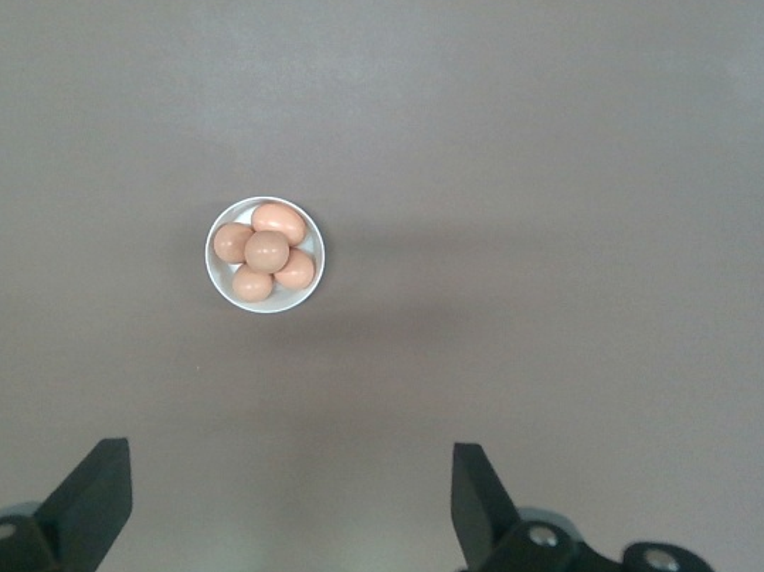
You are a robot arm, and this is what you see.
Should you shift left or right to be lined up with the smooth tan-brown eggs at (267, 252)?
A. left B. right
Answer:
A.
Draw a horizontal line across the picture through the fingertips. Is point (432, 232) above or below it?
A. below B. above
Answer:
B.
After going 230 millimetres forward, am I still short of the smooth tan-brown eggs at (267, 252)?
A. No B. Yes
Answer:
B.
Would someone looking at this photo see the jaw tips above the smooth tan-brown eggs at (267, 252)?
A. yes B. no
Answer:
B.
